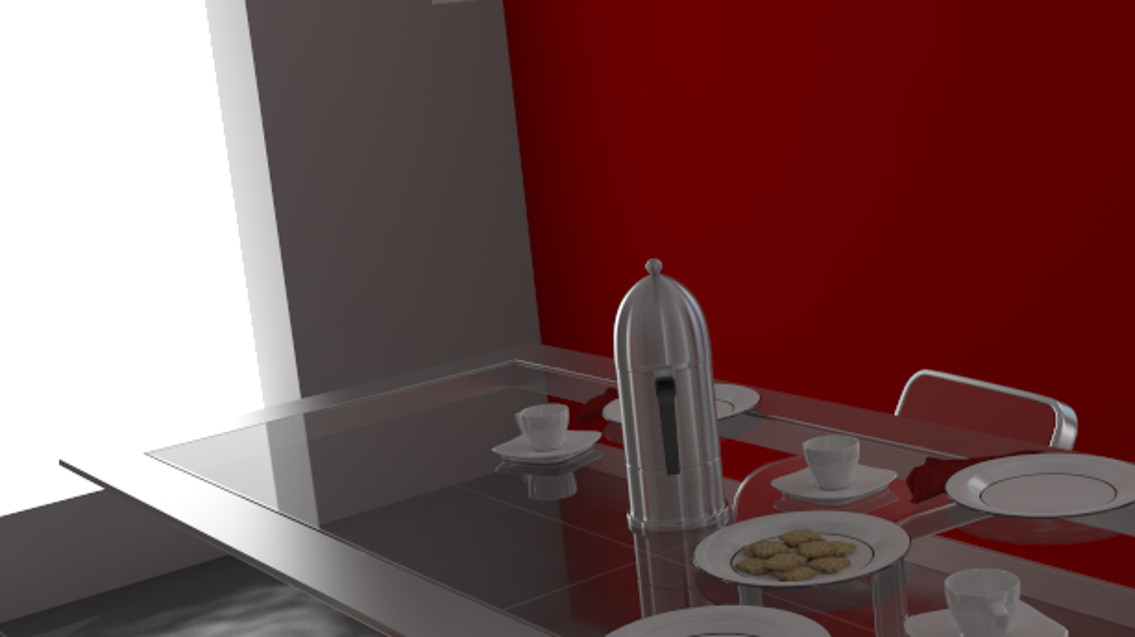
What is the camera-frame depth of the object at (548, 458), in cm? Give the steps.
Edge pixels: (492, 447), (602, 436)
Physical size parallel to the image plane ≈ 14.1 cm
Apparent size = √((602 − 492)² + (447 − 436)²) = 111 px
Focal length ≈ 1640 px
Depth = focal length × physical size / apparent size = 1640 × 14.1 / 111 = 208.3 cm
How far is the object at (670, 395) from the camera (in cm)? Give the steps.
Edge pixels: (653, 258), (679, 529)
Physical size parallel to the image plane ≈ 29.3 cm
Apparent size = √((679 − 653)² + (529 − 258)²) = 272 px
Depth = focal length × physical size / apparent size = 1640 × 29.3 / 272 = 176.7 cm
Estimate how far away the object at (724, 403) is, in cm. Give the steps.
Edge pixels: (606, 404), (758, 400)
Physical size parallel to the image plane ≈ 20.6 cm
Apparent size = √((758 − 606)² + (404 − 400)²) = 152 px
Depth = focal length × physical size / apparent size = 1640 × 20.6 / 152 = 222.3 cm
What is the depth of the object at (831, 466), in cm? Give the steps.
Edge pixels: (832, 434), (832, 491)
Physical size parallel to the image plane ≈ 6.4 cm
Apparent size = 491 − 434 = 57 px
Depth = focal length × physical size / apparent size = 1640 × 6.4 / 57 = 184.1 cm
